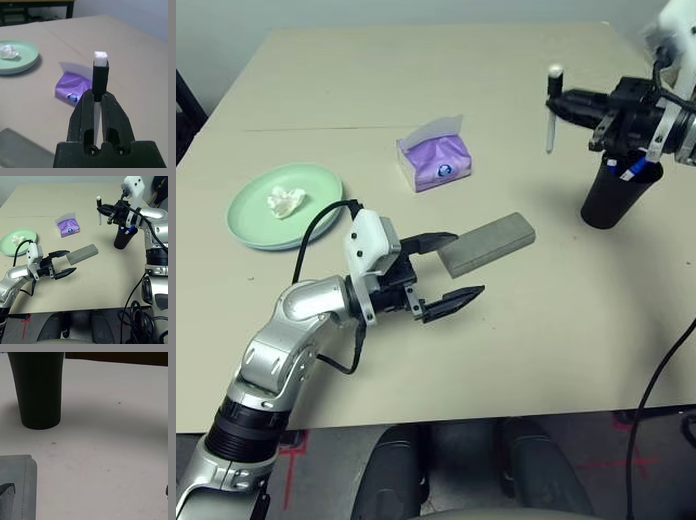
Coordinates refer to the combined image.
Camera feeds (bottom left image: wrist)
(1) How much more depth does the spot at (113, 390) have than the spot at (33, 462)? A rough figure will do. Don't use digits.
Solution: Two hundred fifty-four millimetres
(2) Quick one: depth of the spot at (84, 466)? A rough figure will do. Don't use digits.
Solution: Three hundred eighteen millimetres
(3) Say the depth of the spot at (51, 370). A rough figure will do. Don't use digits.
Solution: Three hundred fifty-four millimetres
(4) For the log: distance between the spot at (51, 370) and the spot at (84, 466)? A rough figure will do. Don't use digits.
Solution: One hundred thirty-three millimetres
